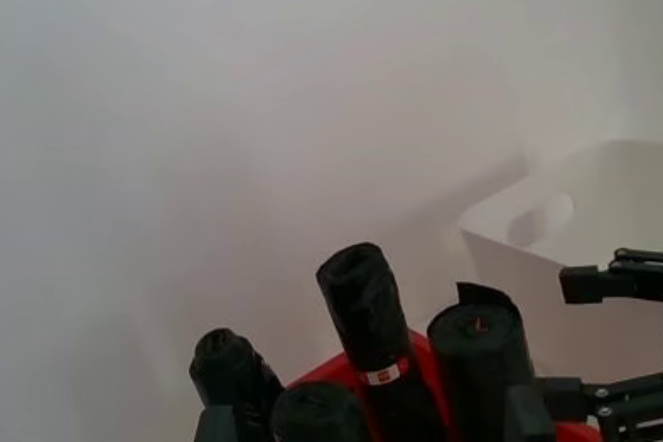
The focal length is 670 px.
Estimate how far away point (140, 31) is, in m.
0.471
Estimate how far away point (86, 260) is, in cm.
48.1
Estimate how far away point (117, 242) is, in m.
0.489
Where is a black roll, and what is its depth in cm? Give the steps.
Location: (358, 284)
Edges: (355, 370), (410, 348)
Span in the image = √((410 - 355)² + (370 - 348)²) = 59 px
Real span ≈ 3.7 cm
Distance from the camera = focal length · real span / span in the image = 670 · 3.7 / 59 = 42.0 cm
